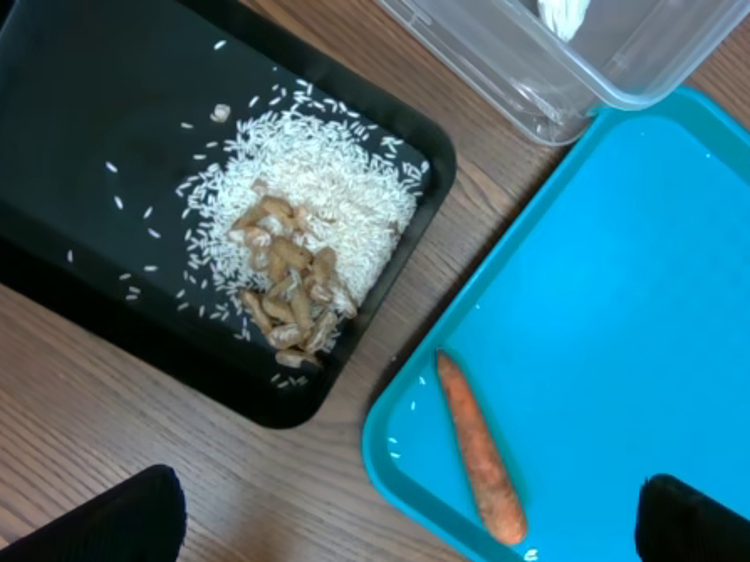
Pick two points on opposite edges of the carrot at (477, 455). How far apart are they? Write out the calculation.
Real size ~ 12.5 cm
Endpoints: (436, 354), (514, 545)
Size in pixels = sqrt((514 - 436)**2 + (545 - 354)**2) = 206 px
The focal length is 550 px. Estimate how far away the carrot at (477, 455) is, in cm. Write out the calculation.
Depth = focal length * real size / size in pixels = 550 * 12.5 / 206 = 33.4 cm
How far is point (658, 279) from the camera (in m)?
0.337
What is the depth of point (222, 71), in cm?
30.8
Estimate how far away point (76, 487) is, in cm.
33.6
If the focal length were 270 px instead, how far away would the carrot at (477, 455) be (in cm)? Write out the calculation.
Depth = focal length * real size / size in pixels = 270 * 12.5 / 206 = 16.4 cm
